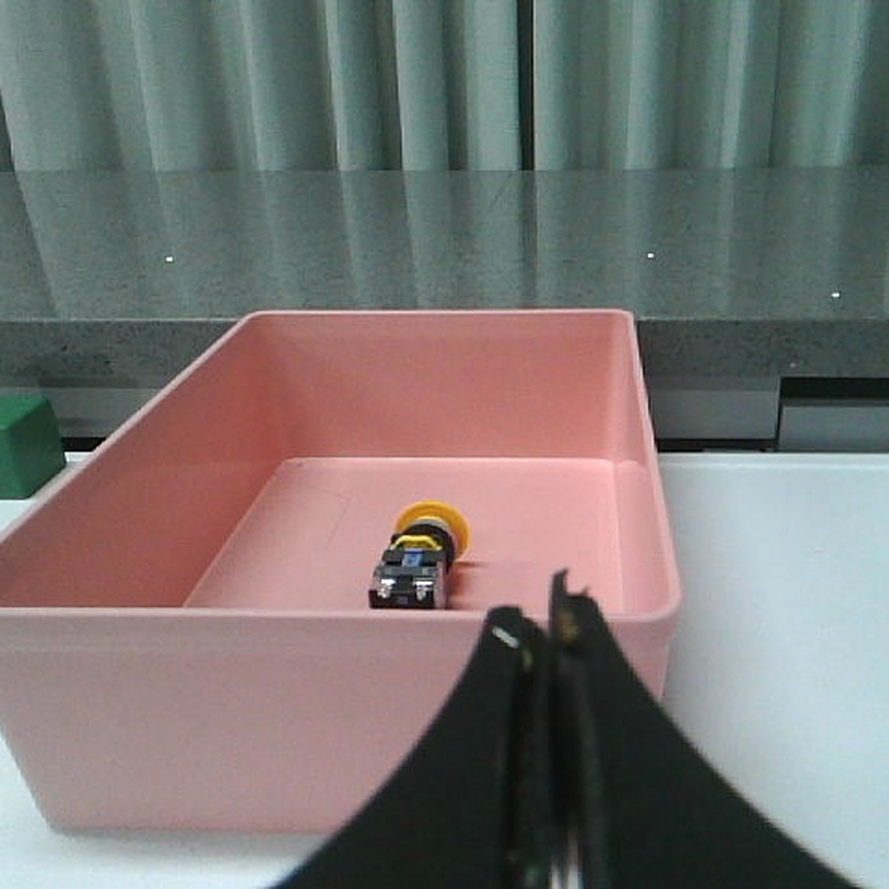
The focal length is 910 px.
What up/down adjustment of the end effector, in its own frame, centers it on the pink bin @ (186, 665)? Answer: In the gripper's own frame, the vertical correction needed to align with the pink bin @ (186, 665) is 10.5cm down.
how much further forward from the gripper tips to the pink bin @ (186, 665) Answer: Moving straight along its axis, the tool tip reaches the level of the pink bin @ (186, 665) after 14.9cm.
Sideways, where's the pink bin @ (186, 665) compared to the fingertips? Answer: The side-to-side move that centers the gripper on the pink bin @ (186, 665) is 11.3cm to the left.
